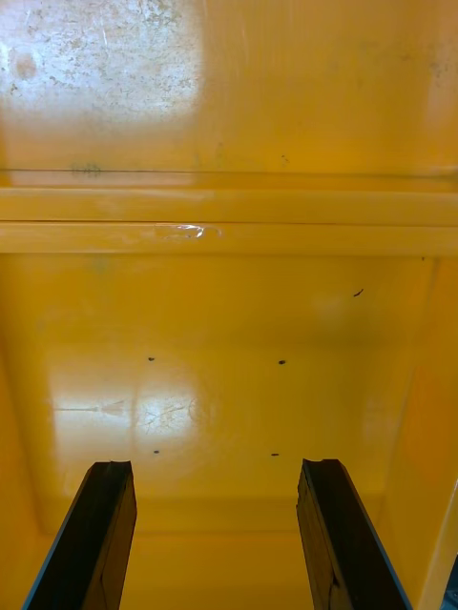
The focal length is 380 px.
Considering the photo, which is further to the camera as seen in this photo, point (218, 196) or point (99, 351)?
point (99, 351)

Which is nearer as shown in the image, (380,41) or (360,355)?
(380,41)

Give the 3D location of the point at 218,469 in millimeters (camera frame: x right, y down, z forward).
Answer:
(-2, 143, 307)

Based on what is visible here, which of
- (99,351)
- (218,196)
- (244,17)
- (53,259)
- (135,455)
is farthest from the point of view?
(135,455)

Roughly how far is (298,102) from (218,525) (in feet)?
1.113

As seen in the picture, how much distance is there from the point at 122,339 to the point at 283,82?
192mm

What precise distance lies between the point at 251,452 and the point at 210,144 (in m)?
0.232

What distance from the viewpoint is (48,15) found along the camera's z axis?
0.197 meters

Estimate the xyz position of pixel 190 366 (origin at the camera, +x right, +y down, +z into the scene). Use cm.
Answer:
(-2.1, 5.1, 27.2)

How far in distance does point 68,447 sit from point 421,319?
28.5 centimetres

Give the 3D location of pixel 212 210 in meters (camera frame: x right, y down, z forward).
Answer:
(-0.003, -0.039, 0.172)

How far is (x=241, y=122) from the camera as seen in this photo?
0.217m

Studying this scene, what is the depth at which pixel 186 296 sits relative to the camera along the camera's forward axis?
0.253 meters

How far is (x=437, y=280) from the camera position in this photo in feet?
0.819

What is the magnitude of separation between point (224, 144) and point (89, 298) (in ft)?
0.436

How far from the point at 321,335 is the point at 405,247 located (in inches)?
3.99

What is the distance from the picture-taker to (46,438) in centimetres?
29.5

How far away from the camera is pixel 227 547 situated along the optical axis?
1.067 feet

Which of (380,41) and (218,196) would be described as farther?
(380,41)

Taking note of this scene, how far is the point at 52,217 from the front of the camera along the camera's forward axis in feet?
0.565

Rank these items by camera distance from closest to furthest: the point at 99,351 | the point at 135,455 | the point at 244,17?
the point at 244,17 < the point at 99,351 < the point at 135,455

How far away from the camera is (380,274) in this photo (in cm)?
25.1

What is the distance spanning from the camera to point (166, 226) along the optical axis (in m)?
0.175
